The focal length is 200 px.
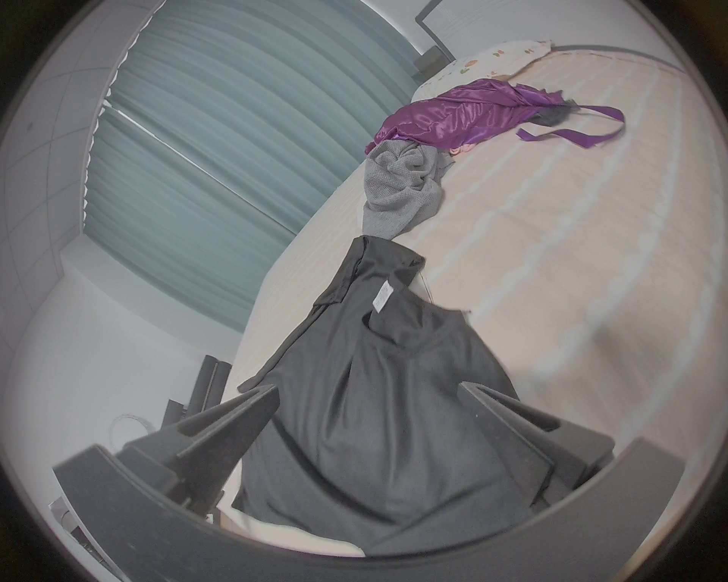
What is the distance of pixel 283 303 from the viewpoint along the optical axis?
0.646m

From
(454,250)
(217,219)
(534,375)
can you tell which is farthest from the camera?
(217,219)

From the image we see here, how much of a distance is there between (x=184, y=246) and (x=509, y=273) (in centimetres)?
233.2

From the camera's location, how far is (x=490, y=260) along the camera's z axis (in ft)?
0.597

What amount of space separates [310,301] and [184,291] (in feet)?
7.720

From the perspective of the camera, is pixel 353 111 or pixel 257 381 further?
pixel 353 111

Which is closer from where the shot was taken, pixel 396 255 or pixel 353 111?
pixel 396 255

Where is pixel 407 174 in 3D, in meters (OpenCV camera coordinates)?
(0.069, -0.183, 0.277)

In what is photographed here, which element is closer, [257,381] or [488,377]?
[488,377]

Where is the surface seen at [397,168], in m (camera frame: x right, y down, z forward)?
(0.054, -0.196, 0.279)

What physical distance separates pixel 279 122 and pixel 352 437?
66.06 inches

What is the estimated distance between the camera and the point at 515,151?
213 millimetres

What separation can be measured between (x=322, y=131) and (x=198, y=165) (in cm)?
100.9

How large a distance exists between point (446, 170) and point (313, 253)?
0.505 meters

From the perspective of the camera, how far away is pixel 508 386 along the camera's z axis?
11.6cm

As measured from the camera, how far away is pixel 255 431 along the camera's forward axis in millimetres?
66

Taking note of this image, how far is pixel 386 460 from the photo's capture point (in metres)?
0.147

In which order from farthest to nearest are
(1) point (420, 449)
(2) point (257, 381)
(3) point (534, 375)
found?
(2) point (257, 381) → (1) point (420, 449) → (3) point (534, 375)

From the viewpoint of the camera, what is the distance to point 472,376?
0.140 m

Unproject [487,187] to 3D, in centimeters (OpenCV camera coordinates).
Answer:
(17.5, -14.6, 22.8)

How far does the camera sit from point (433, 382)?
161 mm

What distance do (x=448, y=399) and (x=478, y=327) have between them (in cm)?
6.8

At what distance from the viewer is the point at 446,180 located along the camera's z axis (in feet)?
1.022
